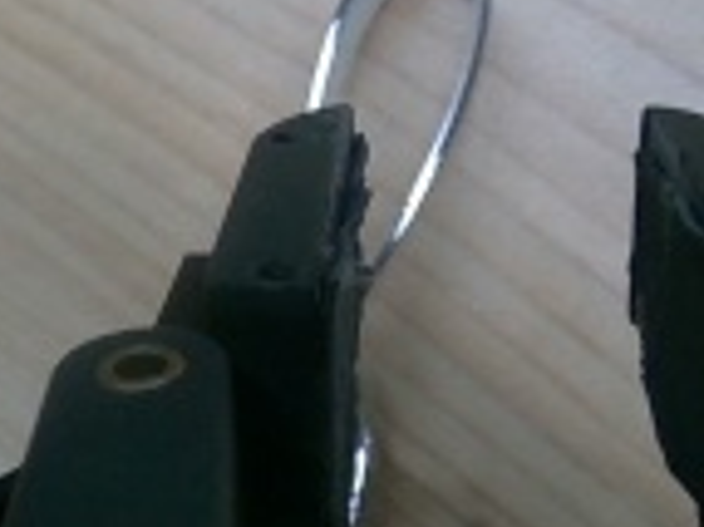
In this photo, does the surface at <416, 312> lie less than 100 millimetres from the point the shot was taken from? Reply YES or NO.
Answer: NO.
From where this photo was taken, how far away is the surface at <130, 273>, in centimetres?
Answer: 16.7 centimetres.
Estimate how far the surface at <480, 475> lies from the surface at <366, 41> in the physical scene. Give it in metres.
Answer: 0.066 metres.
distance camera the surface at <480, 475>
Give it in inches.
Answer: 6.2 inches.
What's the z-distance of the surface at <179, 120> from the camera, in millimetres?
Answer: 166 millimetres.
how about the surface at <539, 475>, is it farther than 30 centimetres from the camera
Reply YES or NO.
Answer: NO.
